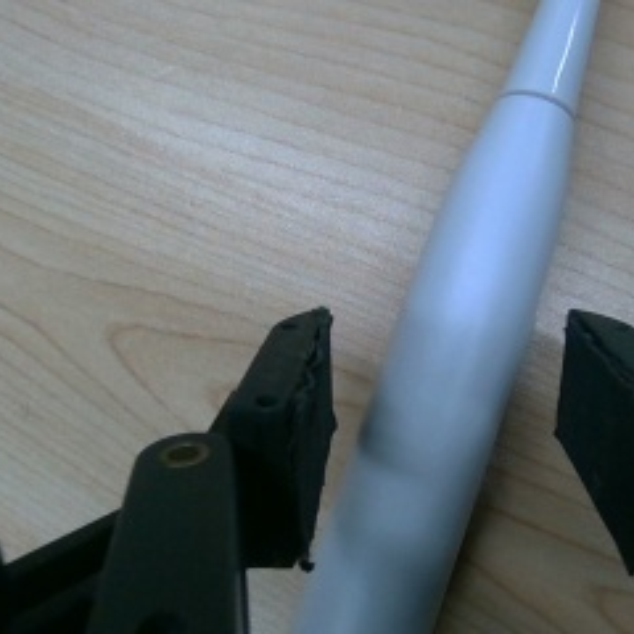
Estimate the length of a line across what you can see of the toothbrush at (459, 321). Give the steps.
Real span: about 2.3 cm
Opposite edges: (408, 304), (523, 343)
Span in the image = sqrt((523 - 408)^2 + (343 - 304)^2) = 121 px
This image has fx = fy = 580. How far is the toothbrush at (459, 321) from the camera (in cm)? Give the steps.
Depth = focal length * real span / span in the image = 580 * 2.3 / 121 = 11.0 cm
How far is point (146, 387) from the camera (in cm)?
13.1
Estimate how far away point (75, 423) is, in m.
0.13
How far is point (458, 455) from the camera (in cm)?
10.4
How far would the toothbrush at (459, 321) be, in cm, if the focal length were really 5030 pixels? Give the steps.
Depth = focal length * real span / span in the image = 5030 * 2.3 / 121 = 95.6 cm
